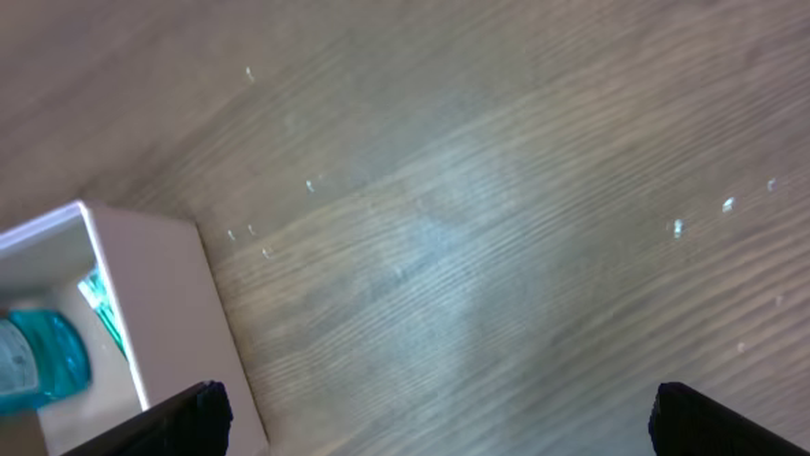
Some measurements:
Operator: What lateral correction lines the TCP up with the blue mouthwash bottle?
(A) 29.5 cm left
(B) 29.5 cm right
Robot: A
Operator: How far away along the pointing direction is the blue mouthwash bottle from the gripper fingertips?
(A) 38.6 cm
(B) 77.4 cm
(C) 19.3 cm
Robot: C
